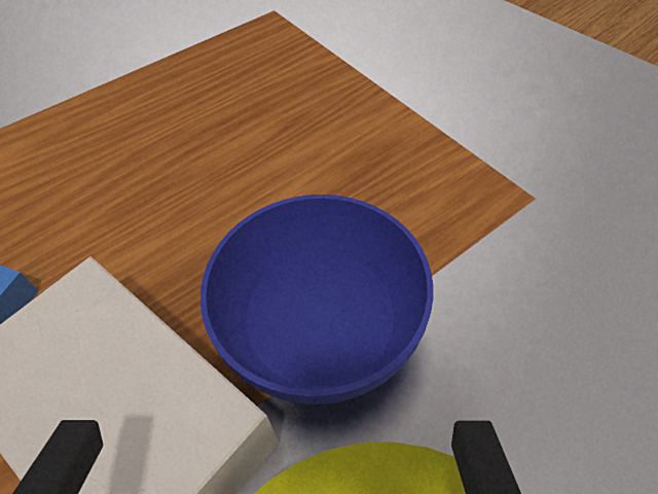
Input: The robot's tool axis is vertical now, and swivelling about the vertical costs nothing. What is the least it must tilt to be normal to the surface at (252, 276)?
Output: ~49 deg.
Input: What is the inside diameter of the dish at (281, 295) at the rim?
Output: ~0.074m.
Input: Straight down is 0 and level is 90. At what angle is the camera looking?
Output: ~36 deg.
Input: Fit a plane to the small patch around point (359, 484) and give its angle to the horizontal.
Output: ~0 deg.
